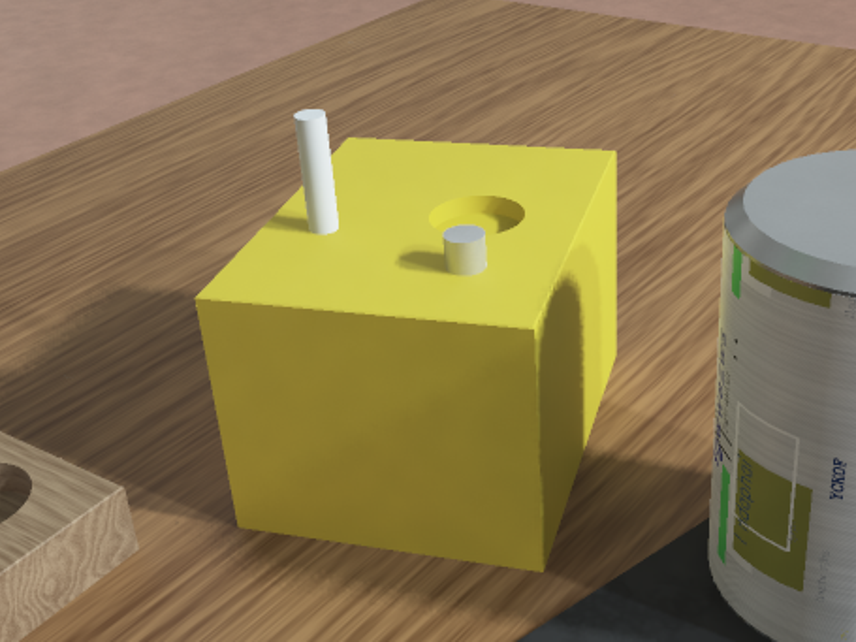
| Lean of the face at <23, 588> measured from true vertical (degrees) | 0 |
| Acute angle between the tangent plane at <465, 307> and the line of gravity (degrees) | 90 |
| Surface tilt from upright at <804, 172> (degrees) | 90 |
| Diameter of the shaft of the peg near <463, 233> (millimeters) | 11 |
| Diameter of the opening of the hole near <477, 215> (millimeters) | 29 |
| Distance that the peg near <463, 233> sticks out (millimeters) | 10 |
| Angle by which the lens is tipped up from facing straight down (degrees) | 60 |
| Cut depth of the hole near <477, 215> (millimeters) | 6 |
